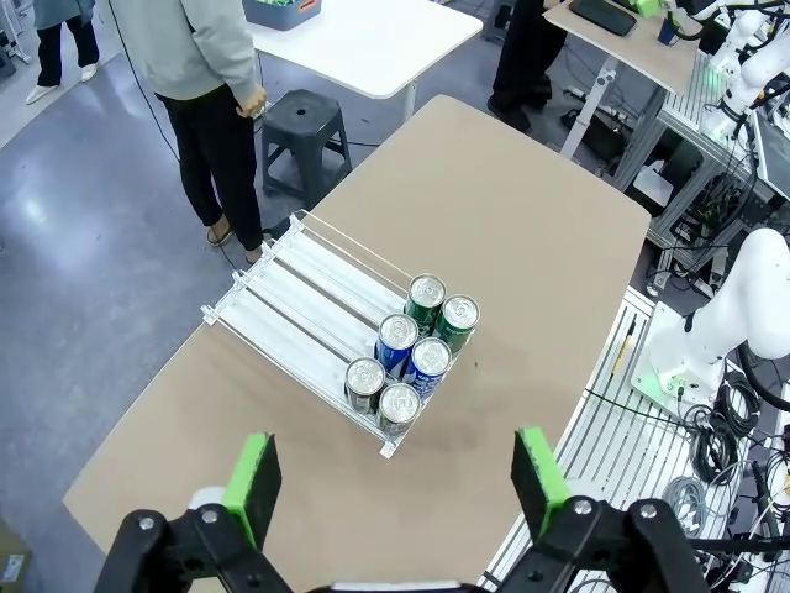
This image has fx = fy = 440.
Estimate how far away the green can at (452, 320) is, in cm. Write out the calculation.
True size ≈ 5.0 cm
Endpoints: (439, 312), (471, 331)
Size in pixels = √((471 - 439)² + (331 - 312)²) = 37 px
Distance = focal length · true size / size in pixels = 440 · 5.0 / 37 = 59.5 cm
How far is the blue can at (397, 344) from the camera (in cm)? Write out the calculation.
True size ≈ 4.5 cm
Endpoints: (378, 336), (410, 350)
Size in pixels = √((410 - 378)² + (350 - 336)²) = 35 px
Distance = focal length · true size / size in pixels = 440 · 4.5 / 35 = 56.6 cm
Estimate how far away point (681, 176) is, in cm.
190.5
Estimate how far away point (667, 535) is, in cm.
8.1
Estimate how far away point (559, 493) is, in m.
0.106
